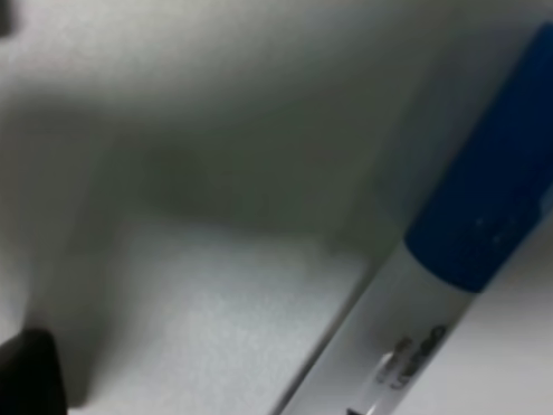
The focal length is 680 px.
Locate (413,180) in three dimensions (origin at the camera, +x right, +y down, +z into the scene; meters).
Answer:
(0.022, -0.004, 0.106)

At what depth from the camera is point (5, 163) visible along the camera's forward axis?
104 mm

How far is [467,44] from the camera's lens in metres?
0.097

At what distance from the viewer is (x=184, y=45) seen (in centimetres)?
9.6

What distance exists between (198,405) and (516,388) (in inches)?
2.37

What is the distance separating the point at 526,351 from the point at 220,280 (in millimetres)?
58

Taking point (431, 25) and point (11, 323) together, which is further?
point (11, 323)

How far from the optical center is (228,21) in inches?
3.74

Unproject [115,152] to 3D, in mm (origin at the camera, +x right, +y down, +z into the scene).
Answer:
(-24, -8, 104)

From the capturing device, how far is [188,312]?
118 millimetres

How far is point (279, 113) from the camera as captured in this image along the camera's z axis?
0.333 feet

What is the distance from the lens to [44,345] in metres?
0.120

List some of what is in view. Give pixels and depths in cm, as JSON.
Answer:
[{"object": "pen", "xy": [438, 305], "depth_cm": 10.2}]

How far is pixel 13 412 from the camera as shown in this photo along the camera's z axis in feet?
0.361

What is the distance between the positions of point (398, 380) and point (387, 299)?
0.014 metres

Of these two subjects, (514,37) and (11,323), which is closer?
(514,37)
